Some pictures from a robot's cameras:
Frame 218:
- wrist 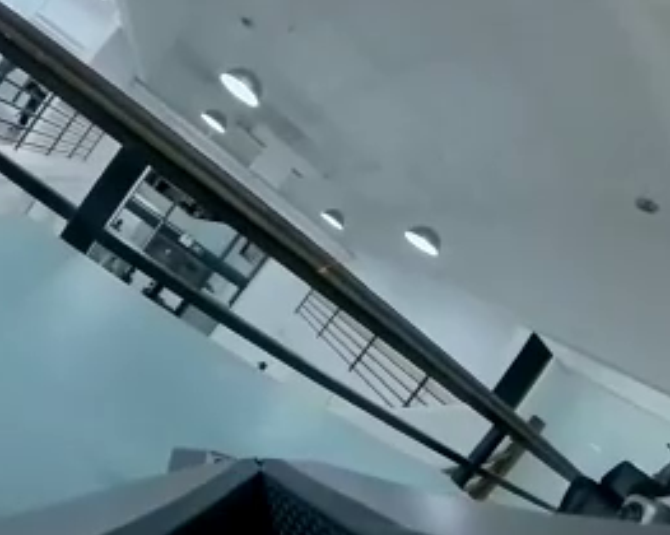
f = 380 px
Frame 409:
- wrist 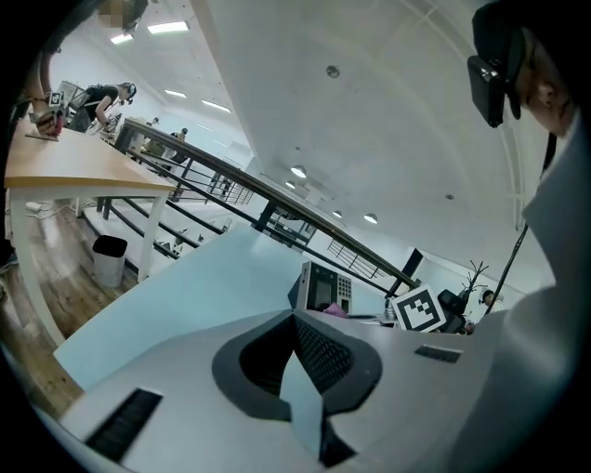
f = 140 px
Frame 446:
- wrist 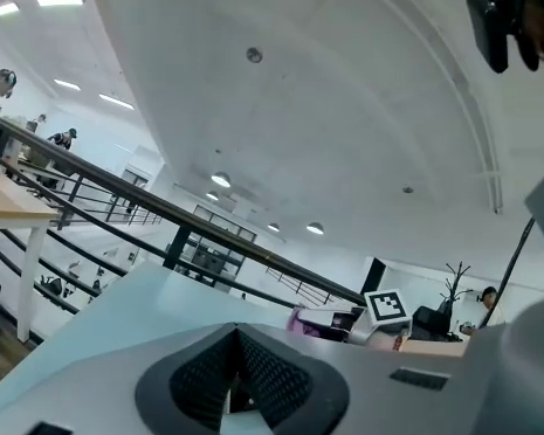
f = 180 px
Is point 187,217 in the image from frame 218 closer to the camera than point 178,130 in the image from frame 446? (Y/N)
N.
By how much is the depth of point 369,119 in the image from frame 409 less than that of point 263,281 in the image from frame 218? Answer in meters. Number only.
5.58
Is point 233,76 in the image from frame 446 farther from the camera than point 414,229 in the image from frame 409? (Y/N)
N.
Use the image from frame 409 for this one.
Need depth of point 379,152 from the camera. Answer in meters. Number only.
2.65
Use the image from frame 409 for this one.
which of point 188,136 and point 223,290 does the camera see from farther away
point 188,136
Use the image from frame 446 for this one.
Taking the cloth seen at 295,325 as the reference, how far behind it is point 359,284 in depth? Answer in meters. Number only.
4.49
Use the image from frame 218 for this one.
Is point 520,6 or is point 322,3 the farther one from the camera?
point 322,3
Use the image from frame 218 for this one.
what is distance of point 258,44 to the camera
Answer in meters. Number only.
4.20
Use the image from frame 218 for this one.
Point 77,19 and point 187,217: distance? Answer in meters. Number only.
4.08
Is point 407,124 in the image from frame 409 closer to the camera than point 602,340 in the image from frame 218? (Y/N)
Y.
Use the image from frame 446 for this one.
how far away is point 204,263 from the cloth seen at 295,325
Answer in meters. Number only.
7.42
